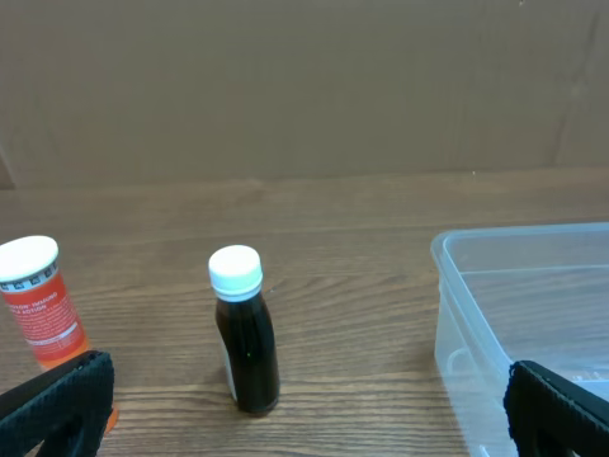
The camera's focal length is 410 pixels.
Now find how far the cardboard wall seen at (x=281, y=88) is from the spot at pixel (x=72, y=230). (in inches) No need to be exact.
13 in.

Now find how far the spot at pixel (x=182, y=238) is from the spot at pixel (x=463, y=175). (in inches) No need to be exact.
16 in.

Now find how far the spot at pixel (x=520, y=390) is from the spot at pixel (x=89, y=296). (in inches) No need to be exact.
16 in.

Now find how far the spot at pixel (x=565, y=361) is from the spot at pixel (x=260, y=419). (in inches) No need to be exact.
9 in.

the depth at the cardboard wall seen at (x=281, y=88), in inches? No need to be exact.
22 in.

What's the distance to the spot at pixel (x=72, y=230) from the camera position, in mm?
506 mm.

